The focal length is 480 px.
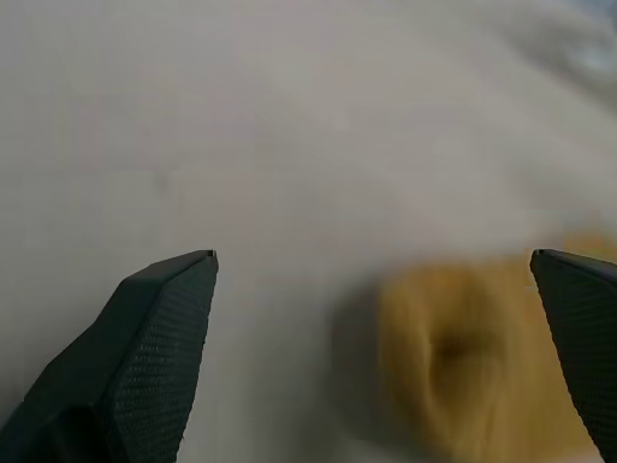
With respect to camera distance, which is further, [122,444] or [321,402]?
[321,402]

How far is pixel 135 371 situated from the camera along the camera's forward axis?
64 millimetres

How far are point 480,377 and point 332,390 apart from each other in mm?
44

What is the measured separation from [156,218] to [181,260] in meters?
0.08

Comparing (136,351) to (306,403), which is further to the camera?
(306,403)

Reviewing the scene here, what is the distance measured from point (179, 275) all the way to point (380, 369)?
0.08 m

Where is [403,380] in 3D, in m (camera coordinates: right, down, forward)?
(0.027, 0.042, 0.135)

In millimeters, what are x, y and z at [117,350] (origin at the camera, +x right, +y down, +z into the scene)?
(-25, 16, 64)

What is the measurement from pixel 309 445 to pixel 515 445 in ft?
0.18

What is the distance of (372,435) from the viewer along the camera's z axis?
0.12 metres

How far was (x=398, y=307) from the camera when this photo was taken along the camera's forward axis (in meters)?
0.15

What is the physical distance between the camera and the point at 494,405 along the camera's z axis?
132mm

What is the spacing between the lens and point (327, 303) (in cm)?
15.3

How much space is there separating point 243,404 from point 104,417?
69 millimetres

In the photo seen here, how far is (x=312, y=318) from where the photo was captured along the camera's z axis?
0.15 meters

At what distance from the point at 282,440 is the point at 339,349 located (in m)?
0.03

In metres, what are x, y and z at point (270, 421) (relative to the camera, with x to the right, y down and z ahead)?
(-0.010, 0.048, 0.121)

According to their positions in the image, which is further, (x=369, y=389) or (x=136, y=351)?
(x=369, y=389)

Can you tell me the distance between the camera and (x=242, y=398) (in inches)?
4.89

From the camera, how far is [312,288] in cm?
15.7

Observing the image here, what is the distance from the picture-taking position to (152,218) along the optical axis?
0.548 feet
